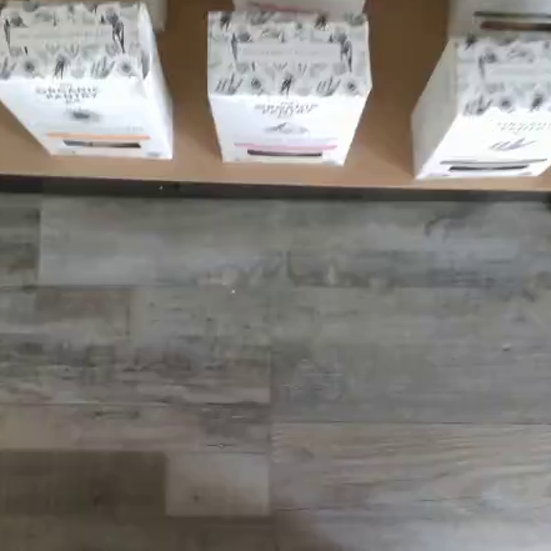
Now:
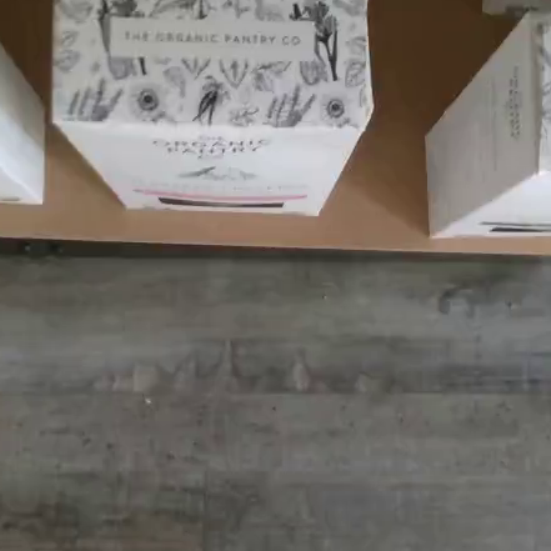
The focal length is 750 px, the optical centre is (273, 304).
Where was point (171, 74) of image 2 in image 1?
[267, 70]
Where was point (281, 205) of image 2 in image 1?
[321, 155]
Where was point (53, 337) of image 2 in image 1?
[171, 250]
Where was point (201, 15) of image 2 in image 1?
[283, 41]
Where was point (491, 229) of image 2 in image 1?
[449, 168]
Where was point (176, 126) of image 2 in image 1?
[270, 96]
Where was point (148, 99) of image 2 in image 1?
[256, 83]
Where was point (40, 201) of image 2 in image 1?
[171, 157]
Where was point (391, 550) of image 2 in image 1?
[393, 388]
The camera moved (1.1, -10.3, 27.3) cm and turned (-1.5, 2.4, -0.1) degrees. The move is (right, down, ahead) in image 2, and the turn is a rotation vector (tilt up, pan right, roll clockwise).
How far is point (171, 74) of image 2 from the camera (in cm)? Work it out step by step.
Match in image 1: (267, 70)
Lens distortion: small
With the camera's turn undone = (267, 70) rotated by (1.5, -2.4, 0.1) degrees = (236, 48)
Parallax in x = 236 - 171 = 65 px
Pixels from centre = 236 - 273 = -37 px
Depth = (focal length * move right - pixels from centre * move ahead) / parallax = (750 * 1.1 - (-37) * 27.3) / 65 = (825 - (-1010.1)) / 65 = 1835.1 / 65 = 28.2 cm
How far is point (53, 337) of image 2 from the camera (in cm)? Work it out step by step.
Match in image 1: (171, 250)
Lens distortion: small
With the camera's turn undone = (171, 250) rotated by (1.5, -2.4, 0.1) degrees = (139, 230)
Parallax in y = 230 - 337 = -107 px
Pixels from centre = 230 - 304 = -74 px
Depth = (focal length * move down - pixels from centre * move ahead) / parallax = (750 * (-10.3) - (-74) * 27.3) / (-107) = (-7725 - (-2020.2)) / (-107) = -5704.8 / (-107) = 53.3 cm
